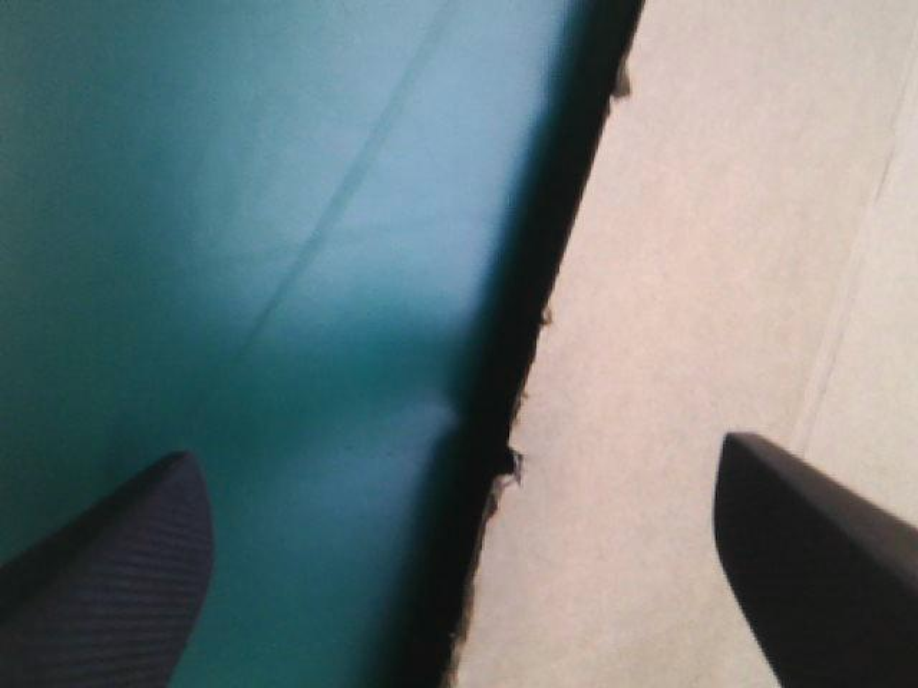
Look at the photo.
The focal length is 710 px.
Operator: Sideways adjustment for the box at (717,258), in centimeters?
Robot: 6.8 centimeters to the right
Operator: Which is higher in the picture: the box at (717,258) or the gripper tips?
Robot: the box at (717,258)
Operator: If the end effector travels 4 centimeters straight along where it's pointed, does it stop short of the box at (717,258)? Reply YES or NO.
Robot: YES
